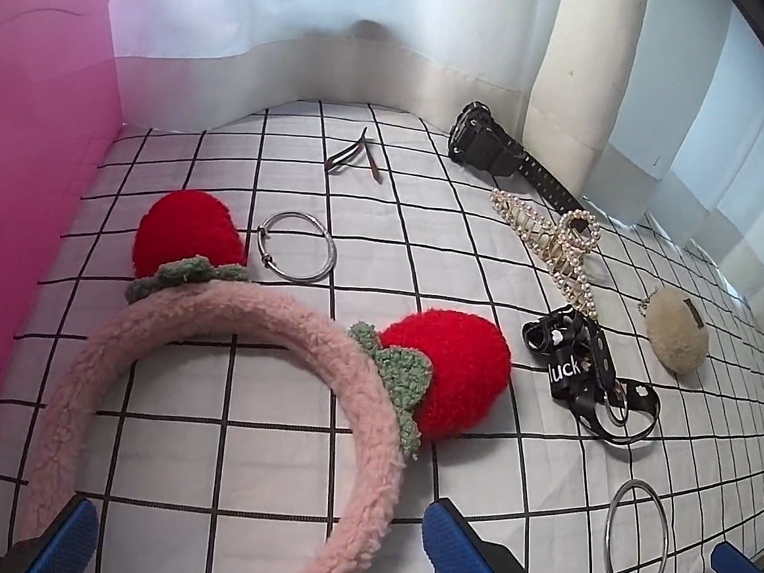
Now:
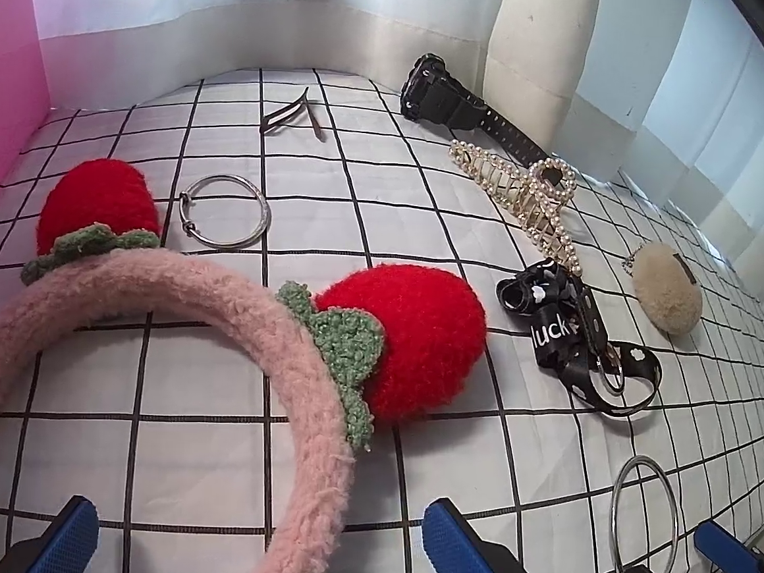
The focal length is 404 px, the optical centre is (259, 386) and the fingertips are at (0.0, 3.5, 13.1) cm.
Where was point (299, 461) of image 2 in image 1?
[362, 464]
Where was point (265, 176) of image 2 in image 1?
[331, 215]
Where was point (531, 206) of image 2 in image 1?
[559, 253]
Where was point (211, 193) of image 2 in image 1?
[283, 228]
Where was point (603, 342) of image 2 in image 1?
[611, 380]
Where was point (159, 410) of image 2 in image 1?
[243, 417]
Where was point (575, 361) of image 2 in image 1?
[584, 395]
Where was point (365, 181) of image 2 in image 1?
[417, 225]
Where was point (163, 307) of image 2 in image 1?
[250, 331]
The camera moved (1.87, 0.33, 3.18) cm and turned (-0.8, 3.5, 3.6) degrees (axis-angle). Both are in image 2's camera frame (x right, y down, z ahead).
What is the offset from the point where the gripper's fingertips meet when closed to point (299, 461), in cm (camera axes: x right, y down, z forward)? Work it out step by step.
Match in image 1: (362, 464)
Lens distortion: too large to triangulate
Depth ≈ 11.0 cm
Right of the camera = (x - centre x) · depth / focal length = (299 - 259) · 11.0 / 404 = 1.1 cm
Down from the camera = (y - centre y) · depth / focal length = (461 - 386) · 11.0 / 404 = 2.0 cm
From the fingertips = (right, down, depth) - fingertips = (1.1, 2.0, 11.0) - (0.0, 3.5, 13.1) = (1.1, -1.5, -2.1) cm
Would the fingertips close on that exact spot? no
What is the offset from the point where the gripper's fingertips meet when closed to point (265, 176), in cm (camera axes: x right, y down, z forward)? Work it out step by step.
Match in image 1: (331, 215)
Lens distortion: too large to triangulate
Depth ≈ 19.0 cm
Right of the camera ≈ 0.3 cm
Down from the camera ≈ -10.9 cm
From the fingertips = (right, down, depth) - fingertips = (0.3, -10.9, 19.0) - (0.0, 3.5, 13.1) = (0.3, -14.4, 5.9) cm
Would the fingertips close on that exact spot? no
